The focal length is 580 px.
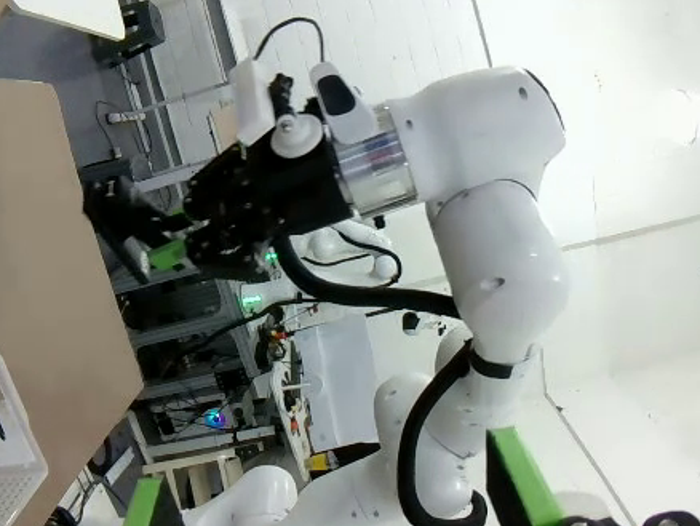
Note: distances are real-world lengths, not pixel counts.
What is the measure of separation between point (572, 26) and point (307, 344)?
105.76 inches

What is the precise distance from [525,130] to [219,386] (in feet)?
8.671

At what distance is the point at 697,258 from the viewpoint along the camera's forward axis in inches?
148.99

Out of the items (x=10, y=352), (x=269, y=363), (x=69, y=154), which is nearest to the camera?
(x=10, y=352)

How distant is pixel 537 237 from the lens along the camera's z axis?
43.0 cm

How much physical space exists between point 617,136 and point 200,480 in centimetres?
339.9

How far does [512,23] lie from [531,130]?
11.447 feet

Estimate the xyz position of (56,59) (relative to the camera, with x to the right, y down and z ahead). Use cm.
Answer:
(-151.8, -109.3, 265.4)

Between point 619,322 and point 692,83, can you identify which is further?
point 619,322

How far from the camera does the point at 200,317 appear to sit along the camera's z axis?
8.220 feet

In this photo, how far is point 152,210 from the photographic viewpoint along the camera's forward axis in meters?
0.459

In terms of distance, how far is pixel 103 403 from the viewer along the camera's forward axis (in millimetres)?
876

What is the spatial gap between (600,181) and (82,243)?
3.555 m

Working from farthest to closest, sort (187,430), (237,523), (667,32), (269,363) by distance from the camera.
1. (667,32)
2. (187,430)
3. (269,363)
4. (237,523)

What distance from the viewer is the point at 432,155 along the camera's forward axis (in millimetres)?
429

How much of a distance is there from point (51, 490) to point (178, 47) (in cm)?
350.2

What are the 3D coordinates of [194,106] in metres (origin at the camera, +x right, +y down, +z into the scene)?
(-1.026, -1.057, 3.689)

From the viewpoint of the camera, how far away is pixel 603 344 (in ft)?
13.122

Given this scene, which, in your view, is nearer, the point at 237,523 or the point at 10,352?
the point at 10,352

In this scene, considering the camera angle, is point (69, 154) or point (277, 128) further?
point (69, 154)

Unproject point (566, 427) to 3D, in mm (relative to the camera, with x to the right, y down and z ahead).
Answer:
(1489, 1098, 3660)

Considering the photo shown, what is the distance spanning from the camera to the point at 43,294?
77.3cm

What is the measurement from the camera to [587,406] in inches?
150.23
